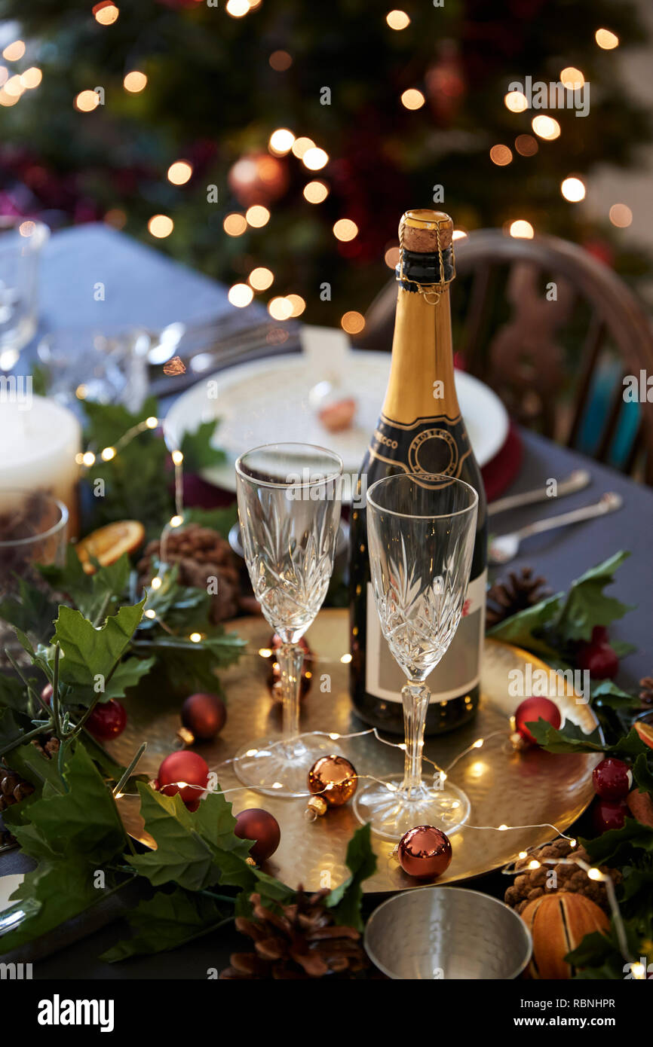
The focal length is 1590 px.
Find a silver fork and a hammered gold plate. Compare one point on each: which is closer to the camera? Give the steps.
Silver fork: at (550, 523), depth ~ 121.5 cm
Hammered gold plate: at (321, 710), depth ~ 101.1 cm
Comparison: 101.1 < 121.5
Closer to the camera: hammered gold plate
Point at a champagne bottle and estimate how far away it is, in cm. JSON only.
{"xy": [417, 450], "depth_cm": 98.4}
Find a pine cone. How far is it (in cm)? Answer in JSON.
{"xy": [297, 942], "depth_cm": 79.1}
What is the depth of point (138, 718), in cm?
99.1
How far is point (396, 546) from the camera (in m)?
0.851
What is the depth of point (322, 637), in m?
1.076
